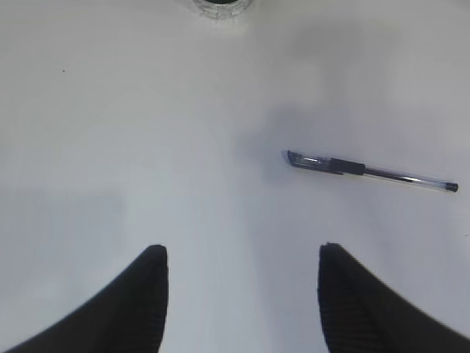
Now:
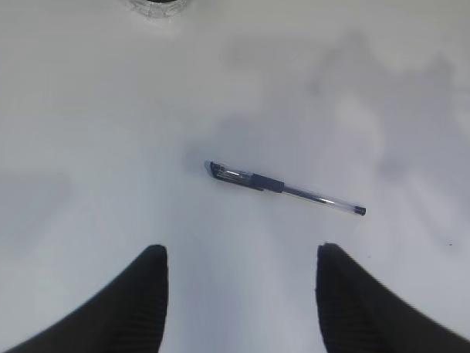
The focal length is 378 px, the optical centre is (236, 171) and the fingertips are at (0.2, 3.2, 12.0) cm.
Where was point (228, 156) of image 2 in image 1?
[300, 143]
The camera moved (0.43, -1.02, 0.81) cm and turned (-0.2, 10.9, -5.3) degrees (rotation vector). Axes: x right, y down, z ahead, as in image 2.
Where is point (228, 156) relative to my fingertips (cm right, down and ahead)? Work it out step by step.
Match in image 1: (300, 143)
Lens distortion: small
With the camera's turn undone = (300, 143) rotated by (0.2, -10.9, 5.3) degrees = (230, 145)
Shift in y = 145 - 156 = -11 px
Pixels from centre = 145 - 171 = -26 px
Depth = (focal length · move down - pixels from centre · move ahead) / shift = (378 · (-1.02) - (-26) · 0.81) / (-11) = (-385.56 - (-21.06)) / (-11) = -364.5 / (-11) = 33.1 cm
Right of the camera = (x - centre x) · depth / focal length = (228 - 236) · 33.1 / 378 = -0.7 cm
Down from the camera = (y - centre y) · depth / focal length = (156 - 171) · 33.1 / 378 = -1.3 cm
Offset = (right, down, depth) - fingertips = (-0.7, -1.3, 33.1) - (0.2, 3.2, 12.0) = (-0.9, -4.5, 21.1) cm
Would the fingertips close on that exact spot? no
